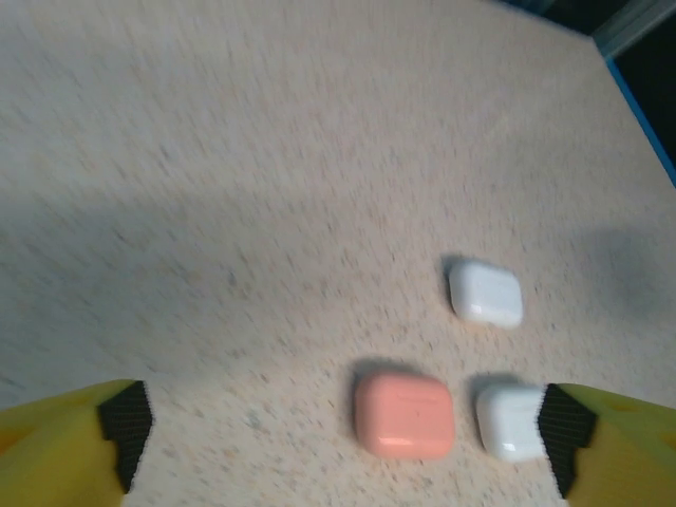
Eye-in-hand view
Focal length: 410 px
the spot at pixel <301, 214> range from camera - 26 centimetres
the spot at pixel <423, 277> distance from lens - 29 centimetres
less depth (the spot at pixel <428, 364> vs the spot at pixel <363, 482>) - The spot at pixel <363, 482>
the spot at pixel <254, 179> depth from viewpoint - 25 centimetres
